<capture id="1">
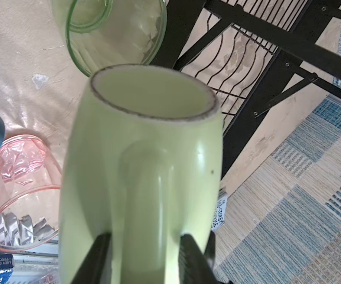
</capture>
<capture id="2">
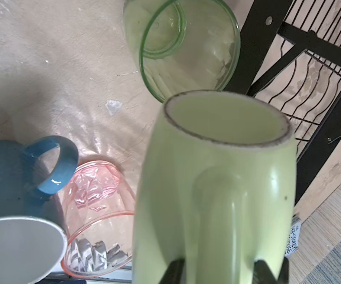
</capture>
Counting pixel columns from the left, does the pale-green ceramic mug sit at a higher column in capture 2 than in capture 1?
yes
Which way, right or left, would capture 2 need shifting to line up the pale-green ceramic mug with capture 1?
left
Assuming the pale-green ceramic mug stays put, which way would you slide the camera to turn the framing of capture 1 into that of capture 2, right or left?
left
